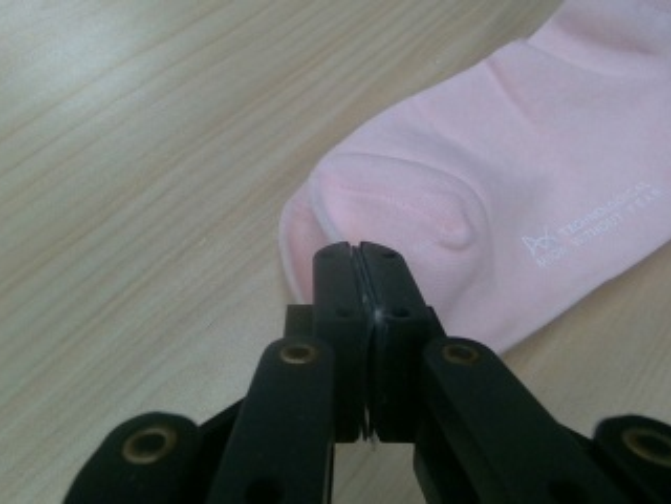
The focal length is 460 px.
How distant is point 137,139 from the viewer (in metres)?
0.16

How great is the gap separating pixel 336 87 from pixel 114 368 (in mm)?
128

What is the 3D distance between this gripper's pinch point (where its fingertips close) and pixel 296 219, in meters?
0.04

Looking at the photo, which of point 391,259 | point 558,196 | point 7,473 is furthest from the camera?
point 558,196

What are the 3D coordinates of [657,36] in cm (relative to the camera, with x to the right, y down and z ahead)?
(11.4, -7.6, 16.7)

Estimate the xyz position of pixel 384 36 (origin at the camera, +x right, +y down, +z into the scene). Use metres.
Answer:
(0.020, -0.090, 0.192)

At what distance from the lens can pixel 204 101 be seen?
0.17 m

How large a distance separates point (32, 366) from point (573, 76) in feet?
0.66

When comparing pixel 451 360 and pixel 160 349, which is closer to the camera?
pixel 451 360

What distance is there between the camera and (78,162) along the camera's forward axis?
0.510 feet

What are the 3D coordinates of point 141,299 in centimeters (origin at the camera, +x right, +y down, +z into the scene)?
(-6.0, 1.4, 13.6)

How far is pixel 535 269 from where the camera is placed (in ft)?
0.41

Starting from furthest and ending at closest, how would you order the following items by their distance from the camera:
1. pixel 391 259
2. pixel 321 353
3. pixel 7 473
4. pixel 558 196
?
1. pixel 558 196
2. pixel 7 473
3. pixel 391 259
4. pixel 321 353

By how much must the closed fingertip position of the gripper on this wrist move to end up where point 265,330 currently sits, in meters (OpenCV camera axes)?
(-0.024, 0.016, 0.021)

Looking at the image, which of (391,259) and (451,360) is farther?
(391,259)

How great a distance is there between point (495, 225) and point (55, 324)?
131 millimetres

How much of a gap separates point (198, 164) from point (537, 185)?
112mm

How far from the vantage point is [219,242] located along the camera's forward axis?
0.481 feet

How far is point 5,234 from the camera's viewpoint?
0.14 metres

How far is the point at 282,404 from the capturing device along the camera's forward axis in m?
0.06

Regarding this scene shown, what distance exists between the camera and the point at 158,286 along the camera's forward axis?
0.455 feet

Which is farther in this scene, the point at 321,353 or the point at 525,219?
the point at 525,219

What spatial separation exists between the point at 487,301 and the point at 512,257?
1.6 cm

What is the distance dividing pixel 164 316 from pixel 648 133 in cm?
16.6

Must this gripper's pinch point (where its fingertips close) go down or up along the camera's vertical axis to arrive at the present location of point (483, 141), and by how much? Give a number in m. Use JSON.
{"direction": "up", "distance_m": 0.043}

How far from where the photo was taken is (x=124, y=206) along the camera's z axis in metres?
0.15

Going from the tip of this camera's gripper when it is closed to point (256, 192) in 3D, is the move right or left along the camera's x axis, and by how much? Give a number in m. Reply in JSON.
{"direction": "left", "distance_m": 0.030}
